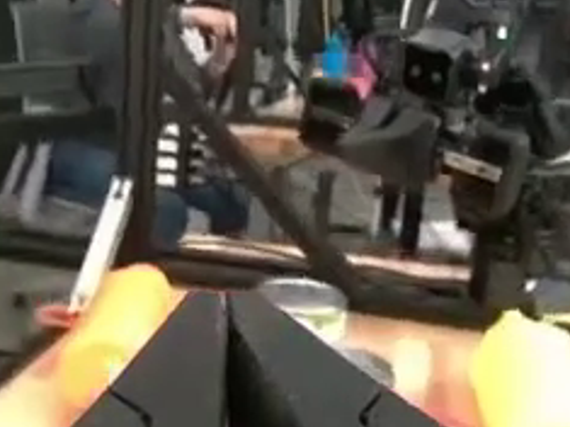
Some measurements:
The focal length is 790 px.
How far is the spot at pixel x=100, y=314 located from the spot at pixel x=510, y=287?
(a) 10.6 cm
(b) 20.4 cm
(c) 75.0 cm
(d) 39.1 cm
-> d
Find the distance between the spot at pixel x=479, y=391 and the camera.
(a) 56.9 cm
(b) 83.4 cm
-> a
the depth at the spot at pixel x=432, y=103?
(a) 121.2 cm
(b) 63.0 cm
(c) 32.7 cm
(d) 17.0 cm
-> b
Could you check if the spot at pixel x=100, y=314 is closer to the camera than 29 cm?
(a) Yes
(b) No
-> b
Guess how far the spot at pixel x=508, y=231 is from the lens.
(a) 74.0 cm
(b) 25.3 cm
(c) 43.3 cm
-> a
Report the point-to-point distance between the spot at pixel x=508, y=231 and the spot at pixel x=432, y=103.
(a) 27.8 cm
(b) 17.1 cm
-> b
Next: the spot at pixel x=98, y=377 or the spot at pixel x=539, y=200, which is closer to the camera?
(a) the spot at pixel x=539, y=200
(b) the spot at pixel x=98, y=377
-> b
